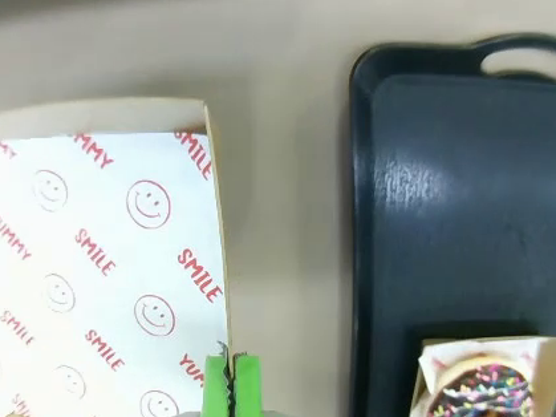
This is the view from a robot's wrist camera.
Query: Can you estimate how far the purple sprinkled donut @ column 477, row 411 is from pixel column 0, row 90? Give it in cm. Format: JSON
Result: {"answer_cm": 45.4}
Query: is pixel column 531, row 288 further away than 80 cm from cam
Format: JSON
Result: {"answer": false}
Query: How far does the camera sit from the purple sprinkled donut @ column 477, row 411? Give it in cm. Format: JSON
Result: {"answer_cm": 32.8}
